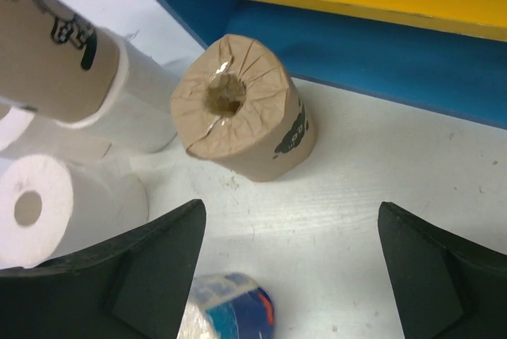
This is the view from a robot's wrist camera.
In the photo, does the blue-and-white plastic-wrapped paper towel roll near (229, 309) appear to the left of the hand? yes
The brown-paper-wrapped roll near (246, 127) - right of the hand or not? no
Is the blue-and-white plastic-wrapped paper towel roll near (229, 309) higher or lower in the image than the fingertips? lower
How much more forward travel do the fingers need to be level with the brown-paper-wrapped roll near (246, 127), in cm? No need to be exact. 10cm
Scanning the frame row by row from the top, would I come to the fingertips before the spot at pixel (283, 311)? yes
